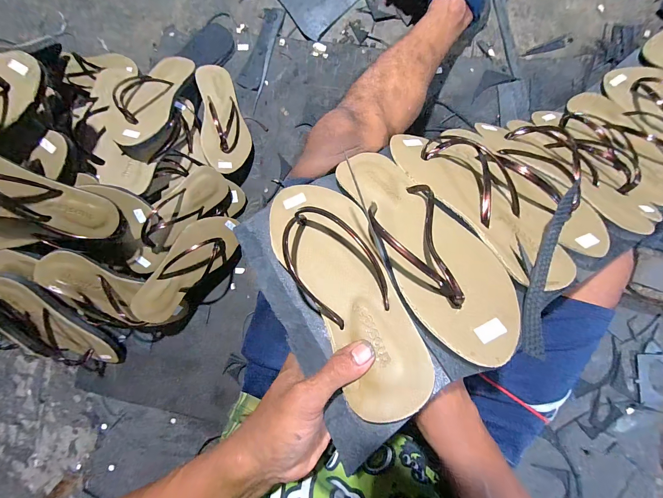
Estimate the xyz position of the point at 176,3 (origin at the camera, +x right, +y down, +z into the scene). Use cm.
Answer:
(-34.3, -54.4, 62.7)

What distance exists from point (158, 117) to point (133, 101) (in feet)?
0.176

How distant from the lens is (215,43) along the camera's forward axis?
24.17 inches

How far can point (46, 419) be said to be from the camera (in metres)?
0.632

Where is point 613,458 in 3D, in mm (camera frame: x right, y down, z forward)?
(507, 376, 508)

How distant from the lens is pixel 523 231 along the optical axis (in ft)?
0.912

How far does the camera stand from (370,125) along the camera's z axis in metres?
0.363

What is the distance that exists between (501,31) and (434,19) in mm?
193

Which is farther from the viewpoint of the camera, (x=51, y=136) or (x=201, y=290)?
(x=201, y=290)

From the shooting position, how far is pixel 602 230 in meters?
0.296

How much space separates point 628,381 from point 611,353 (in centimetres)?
5.3

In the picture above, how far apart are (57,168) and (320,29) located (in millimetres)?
547

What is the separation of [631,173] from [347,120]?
0.371 metres

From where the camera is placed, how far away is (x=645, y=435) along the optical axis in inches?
19.78

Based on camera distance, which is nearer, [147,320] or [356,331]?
[356,331]

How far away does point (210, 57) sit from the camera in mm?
611

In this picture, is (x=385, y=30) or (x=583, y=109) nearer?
(x=583, y=109)

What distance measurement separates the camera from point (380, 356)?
220 mm

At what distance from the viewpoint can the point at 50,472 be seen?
0.612m

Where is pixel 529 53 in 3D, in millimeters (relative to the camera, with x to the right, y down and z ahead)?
(385, -381, 551)

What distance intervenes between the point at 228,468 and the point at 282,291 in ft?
0.471

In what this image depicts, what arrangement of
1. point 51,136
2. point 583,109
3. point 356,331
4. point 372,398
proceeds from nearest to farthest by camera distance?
point 372,398, point 356,331, point 51,136, point 583,109

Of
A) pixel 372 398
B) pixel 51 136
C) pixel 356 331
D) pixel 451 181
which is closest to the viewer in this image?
pixel 372 398
